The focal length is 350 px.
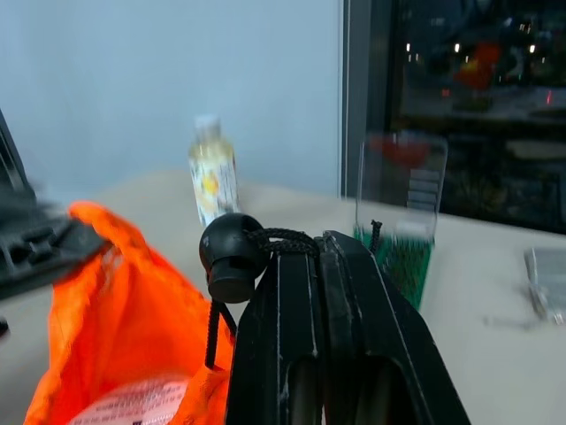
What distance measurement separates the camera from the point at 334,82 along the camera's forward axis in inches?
29.01

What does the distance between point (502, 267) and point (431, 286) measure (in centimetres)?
10.2

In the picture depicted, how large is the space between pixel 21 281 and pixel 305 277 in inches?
5.28

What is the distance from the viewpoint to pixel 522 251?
0.44m

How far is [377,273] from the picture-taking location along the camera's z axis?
0.07m

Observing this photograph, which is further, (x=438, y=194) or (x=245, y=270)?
(x=438, y=194)

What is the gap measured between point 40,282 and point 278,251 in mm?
121

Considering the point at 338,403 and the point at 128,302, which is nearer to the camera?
the point at 338,403

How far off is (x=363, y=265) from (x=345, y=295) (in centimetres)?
1.1

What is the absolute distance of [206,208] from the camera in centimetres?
52.9

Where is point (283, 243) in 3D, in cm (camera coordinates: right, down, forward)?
(0.1, 0.8, 8.5)

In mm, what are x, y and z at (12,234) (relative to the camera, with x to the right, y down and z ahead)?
(-109, 9, 142)

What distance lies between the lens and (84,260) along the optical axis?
15.1cm

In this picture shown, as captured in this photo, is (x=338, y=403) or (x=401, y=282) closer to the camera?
(x=338, y=403)

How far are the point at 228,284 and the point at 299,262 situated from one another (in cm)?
1.7

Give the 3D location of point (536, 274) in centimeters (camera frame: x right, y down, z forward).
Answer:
(29.3, 7.0, 38.8)

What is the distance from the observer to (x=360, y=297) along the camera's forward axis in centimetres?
6.6

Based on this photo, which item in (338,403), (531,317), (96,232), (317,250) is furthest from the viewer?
(531,317)

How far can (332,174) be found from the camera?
0.82m

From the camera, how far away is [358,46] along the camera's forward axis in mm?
698

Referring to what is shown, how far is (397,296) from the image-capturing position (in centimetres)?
6.8

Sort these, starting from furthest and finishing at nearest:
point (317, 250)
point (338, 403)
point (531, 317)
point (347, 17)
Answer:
point (347, 17)
point (531, 317)
point (317, 250)
point (338, 403)
